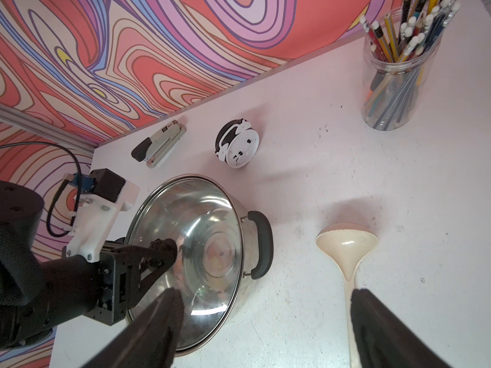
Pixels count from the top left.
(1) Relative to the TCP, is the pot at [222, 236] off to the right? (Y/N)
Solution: N
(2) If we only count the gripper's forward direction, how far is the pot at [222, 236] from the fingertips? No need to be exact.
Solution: 29 cm forward.
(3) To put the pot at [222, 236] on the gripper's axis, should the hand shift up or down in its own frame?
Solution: Down.
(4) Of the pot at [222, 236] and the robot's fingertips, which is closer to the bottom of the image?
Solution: The robot's fingertips.
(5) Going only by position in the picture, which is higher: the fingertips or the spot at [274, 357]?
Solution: The fingertips.
